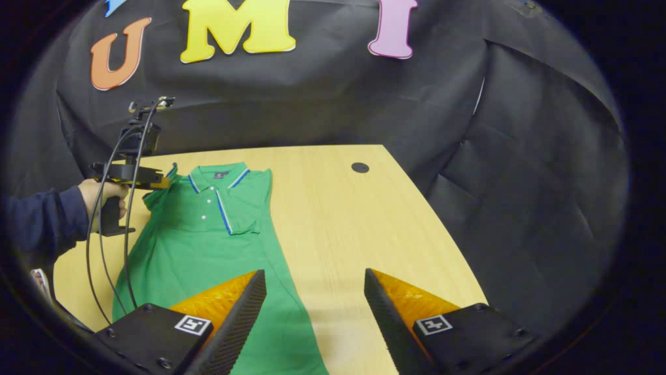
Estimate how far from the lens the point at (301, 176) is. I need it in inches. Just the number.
22.2

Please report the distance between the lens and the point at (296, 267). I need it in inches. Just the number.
13.5

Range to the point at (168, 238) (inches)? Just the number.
12.6

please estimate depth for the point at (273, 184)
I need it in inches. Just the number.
20.6

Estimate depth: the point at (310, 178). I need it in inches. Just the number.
22.0

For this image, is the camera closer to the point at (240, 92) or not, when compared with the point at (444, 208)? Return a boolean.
True

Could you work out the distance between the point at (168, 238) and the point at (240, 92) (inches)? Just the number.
19.2

